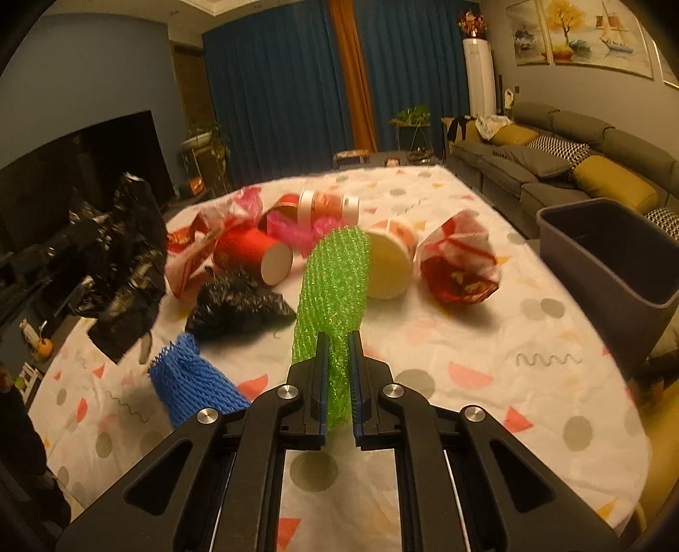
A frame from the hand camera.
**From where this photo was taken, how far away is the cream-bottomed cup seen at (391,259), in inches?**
approximately 9.1 inches

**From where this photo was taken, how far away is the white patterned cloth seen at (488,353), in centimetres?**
approximately 18.7 centimetres

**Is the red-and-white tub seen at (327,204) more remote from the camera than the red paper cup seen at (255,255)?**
yes

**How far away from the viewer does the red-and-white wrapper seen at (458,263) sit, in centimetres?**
approximately 21.7 centimetres

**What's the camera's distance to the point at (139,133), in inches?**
approximately 50.9 inches

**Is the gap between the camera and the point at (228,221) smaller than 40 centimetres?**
yes

